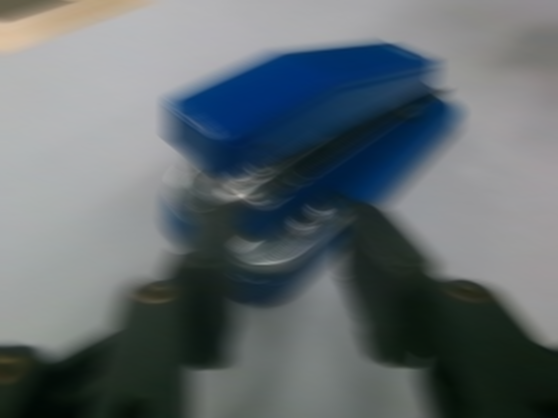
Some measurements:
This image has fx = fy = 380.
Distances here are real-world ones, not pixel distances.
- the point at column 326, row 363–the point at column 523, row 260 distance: 81 mm
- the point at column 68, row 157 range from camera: 160 mm
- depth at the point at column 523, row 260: 138 mm
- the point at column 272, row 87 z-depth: 102 mm
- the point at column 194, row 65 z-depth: 211 mm
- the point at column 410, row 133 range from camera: 163 mm
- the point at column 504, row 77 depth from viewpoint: 213 mm
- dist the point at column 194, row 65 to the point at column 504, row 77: 171 mm
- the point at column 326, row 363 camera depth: 111 mm
